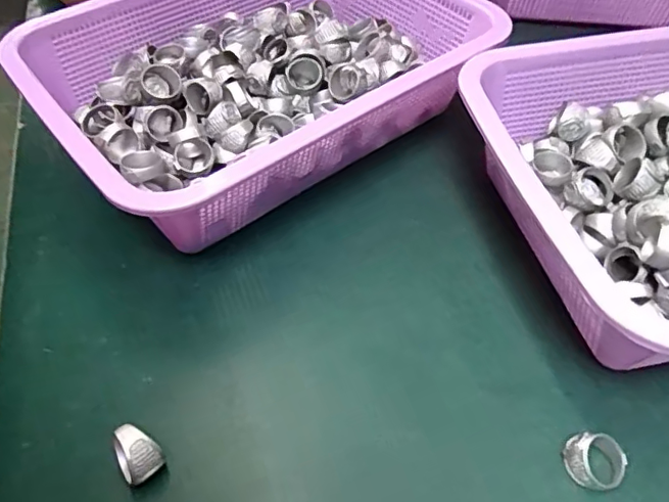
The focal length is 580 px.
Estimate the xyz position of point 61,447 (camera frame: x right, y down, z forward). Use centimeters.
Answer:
(-13.4, 9.6, 28.5)

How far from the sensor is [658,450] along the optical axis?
297 mm

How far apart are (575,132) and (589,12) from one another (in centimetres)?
21.7

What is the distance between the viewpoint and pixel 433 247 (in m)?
0.374

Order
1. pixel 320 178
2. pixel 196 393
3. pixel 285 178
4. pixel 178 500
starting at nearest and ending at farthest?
pixel 178 500
pixel 196 393
pixel 285 178
pixel 320 178

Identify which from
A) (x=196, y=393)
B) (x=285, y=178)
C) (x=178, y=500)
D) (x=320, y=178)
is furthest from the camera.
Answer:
(x=320, y=178)

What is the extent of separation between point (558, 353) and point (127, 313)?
245 mm

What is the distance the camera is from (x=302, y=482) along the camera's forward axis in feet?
0.934

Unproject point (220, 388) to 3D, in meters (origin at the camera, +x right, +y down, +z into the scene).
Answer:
(-0.061, 0.073, 0.311)

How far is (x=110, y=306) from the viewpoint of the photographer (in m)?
0.338

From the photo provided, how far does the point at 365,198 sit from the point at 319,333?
11.0 centimetres

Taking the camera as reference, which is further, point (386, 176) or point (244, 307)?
point (386, 176)

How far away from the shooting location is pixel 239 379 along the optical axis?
0.314 metres

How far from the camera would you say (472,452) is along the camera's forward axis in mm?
296

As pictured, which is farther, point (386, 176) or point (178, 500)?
point (386, 176)

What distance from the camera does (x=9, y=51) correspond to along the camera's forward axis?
0.353 metres

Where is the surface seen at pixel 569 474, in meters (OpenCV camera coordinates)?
(0.111, 0.106, 0.288)

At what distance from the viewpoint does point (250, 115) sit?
0.385m

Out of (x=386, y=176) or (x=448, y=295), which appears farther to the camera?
(x=386, y=176)

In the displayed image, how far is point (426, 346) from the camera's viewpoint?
332mm

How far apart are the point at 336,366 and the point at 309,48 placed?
9.29 inches

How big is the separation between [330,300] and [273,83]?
169 millimetres

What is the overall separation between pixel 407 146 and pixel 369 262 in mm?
117
